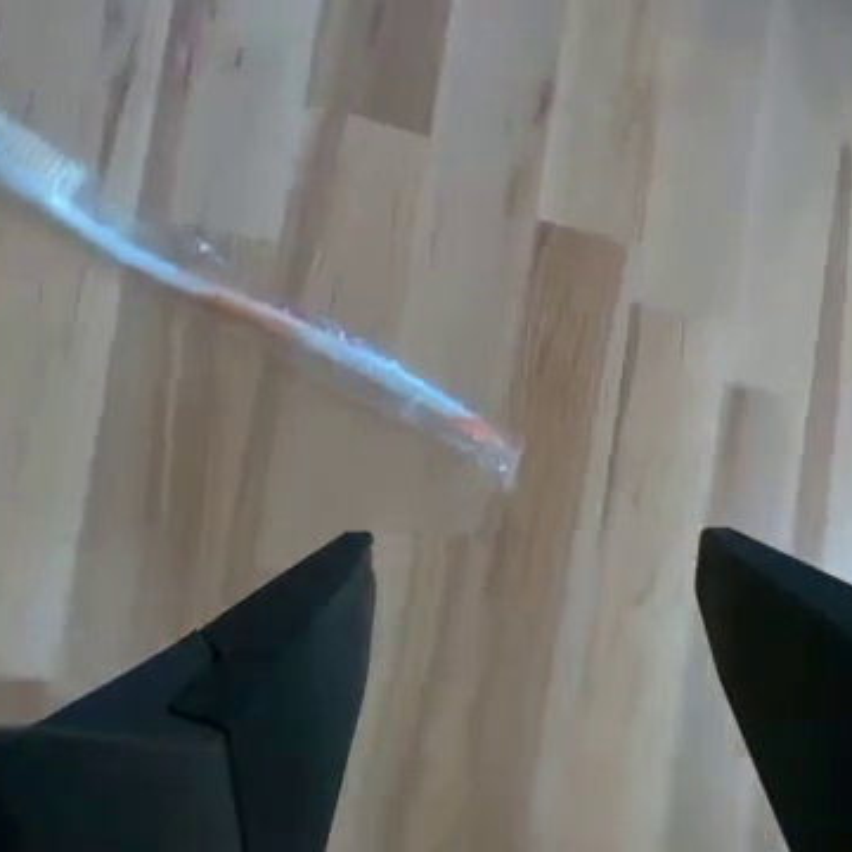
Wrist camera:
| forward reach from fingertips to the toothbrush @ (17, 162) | 14.0 cm |
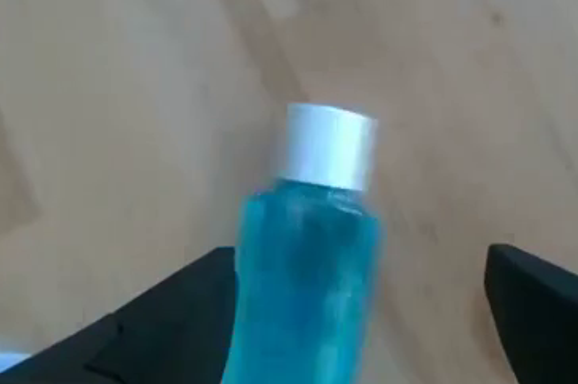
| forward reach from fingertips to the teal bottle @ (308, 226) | 2.5 cm |
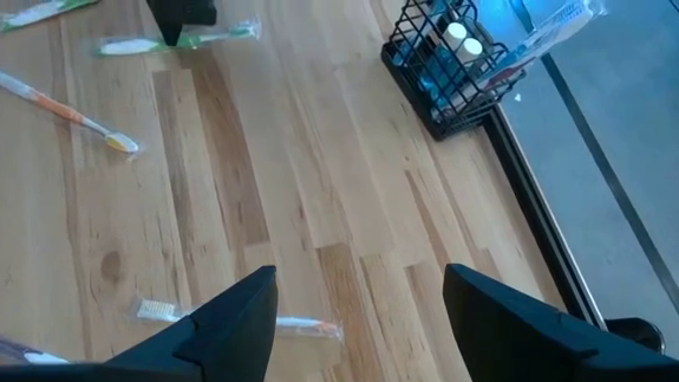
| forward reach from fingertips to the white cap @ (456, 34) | 38.1 cm |
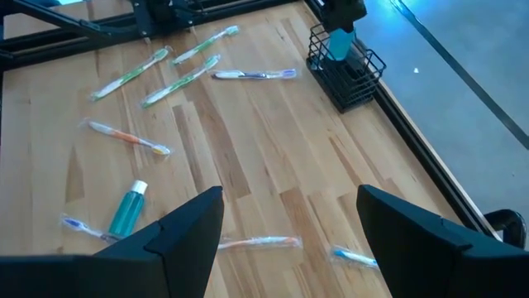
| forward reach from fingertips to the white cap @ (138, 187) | 30.5 cm |
